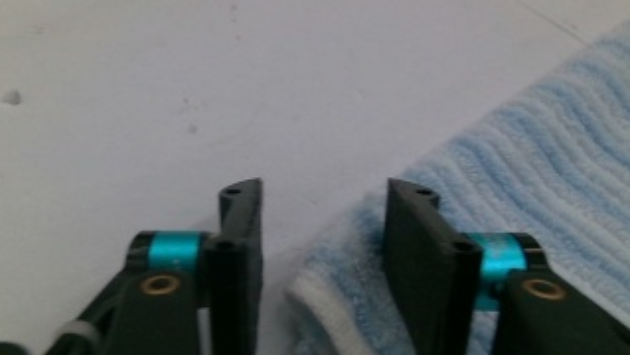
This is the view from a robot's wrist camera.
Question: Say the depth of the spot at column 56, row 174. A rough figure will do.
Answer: approximately 12 cm

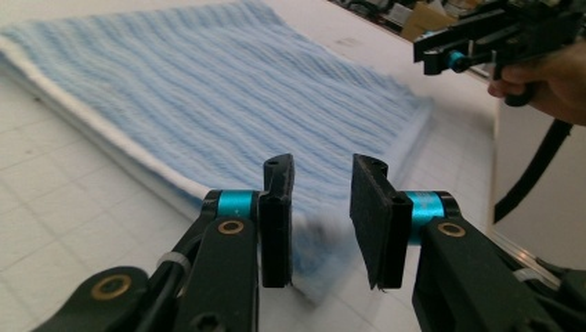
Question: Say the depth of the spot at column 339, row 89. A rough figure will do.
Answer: approximately 30 cm

